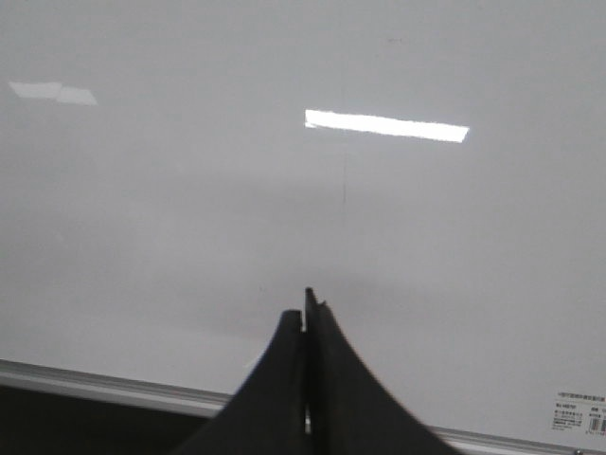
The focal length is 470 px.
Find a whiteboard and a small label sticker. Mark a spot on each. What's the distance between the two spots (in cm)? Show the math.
Whiteboard: at (190, 209), depth ≈ 32.5 cm
Small label sticker: at (579, 417), depth ≈ 33.1 cm
Difference in the image plane ≈ 31.0 cm
Depth difference = 33.1 − 32.5 = 0.6 cm
Total distance = √(difference in the image plane² + depth difference²) = √(31.0² + 0.6²) = 31.0 cm
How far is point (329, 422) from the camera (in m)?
0.069
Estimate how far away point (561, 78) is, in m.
0.294
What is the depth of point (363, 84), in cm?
30.3
